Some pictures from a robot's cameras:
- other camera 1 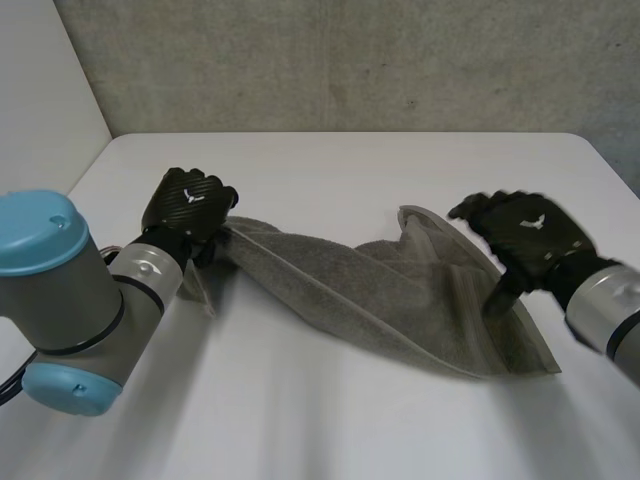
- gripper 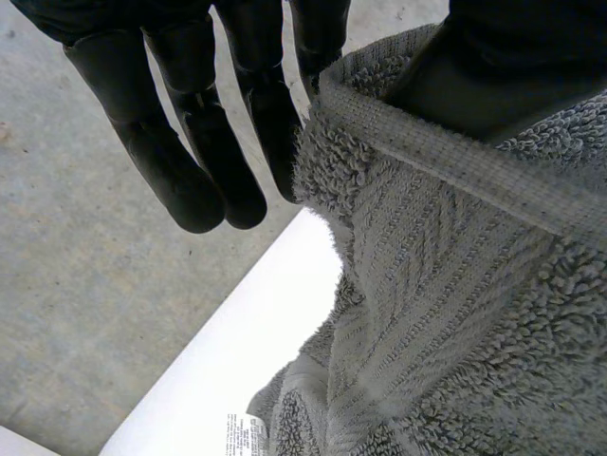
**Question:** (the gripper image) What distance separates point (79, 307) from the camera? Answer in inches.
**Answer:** about 22.6 inches

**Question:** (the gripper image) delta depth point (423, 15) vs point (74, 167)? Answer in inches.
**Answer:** about 8.5 inches

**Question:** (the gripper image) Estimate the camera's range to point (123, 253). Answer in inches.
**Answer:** about 23.3 inches

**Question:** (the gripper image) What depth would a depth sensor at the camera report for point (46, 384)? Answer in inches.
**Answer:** about 22.2 inches

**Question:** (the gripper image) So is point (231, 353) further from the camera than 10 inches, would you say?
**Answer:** yep

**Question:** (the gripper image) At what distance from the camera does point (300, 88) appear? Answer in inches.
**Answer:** about 26.9 inches

